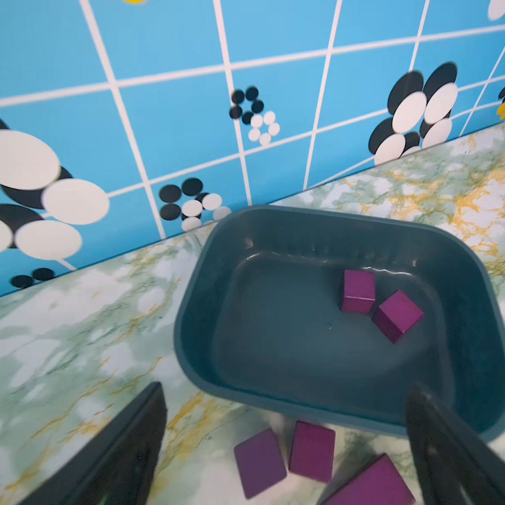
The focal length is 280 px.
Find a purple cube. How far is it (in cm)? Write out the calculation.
Position in the image: (314, 439)
Endpoints: (292, 448), (333, 455)
Apparent size = √((333 − 292)² + (455 − 448)²) = 42 px
True size ≈ 2.9 cm
Distance from the camera = focal length × true size ÷ apparent size = 280 × 2.9 ÷ 42 = 19.3 cm
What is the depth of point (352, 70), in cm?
31.7
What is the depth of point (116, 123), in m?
0.252
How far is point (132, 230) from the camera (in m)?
0.336
